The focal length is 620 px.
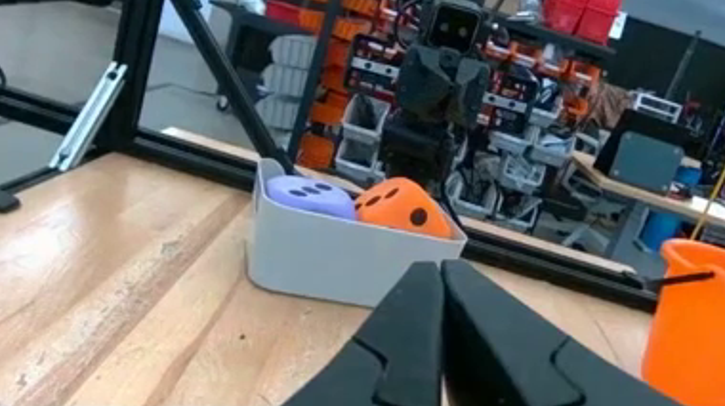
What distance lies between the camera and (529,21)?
2.191 metres

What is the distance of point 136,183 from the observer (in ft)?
2.247

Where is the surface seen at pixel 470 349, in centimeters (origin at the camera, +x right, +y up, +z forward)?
(1.4, -1.9, 8.2)

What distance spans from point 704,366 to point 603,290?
10.84 inches

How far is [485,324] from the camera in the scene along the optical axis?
7.9cm

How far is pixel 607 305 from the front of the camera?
0.753 metres

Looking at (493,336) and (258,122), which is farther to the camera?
(258,122)

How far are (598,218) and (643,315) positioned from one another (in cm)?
319.1

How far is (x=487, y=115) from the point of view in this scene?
2315mm

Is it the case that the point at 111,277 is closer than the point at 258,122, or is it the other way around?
the point at 111,277

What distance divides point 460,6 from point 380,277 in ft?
0.876

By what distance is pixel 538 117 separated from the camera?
2226 millimetres

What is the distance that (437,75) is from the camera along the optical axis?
53.1cm

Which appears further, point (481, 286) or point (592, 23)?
point (592, 23)

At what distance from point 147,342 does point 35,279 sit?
10.6 cm

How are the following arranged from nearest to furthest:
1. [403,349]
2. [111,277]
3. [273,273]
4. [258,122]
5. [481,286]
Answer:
[403,349] → [481,286] → [111,277] → [273,273] → [258,122]

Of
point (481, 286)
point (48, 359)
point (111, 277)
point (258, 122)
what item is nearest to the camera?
point (481, 286)

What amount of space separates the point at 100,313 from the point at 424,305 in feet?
1.338

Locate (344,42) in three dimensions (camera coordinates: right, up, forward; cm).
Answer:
(-8.0, 71.1, 271.3)

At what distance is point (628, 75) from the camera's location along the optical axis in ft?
15.799

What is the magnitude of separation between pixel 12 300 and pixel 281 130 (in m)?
2.560

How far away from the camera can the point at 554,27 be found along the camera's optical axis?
2234 mm

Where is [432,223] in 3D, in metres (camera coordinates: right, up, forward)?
(0.064, -0.019, 0.571)
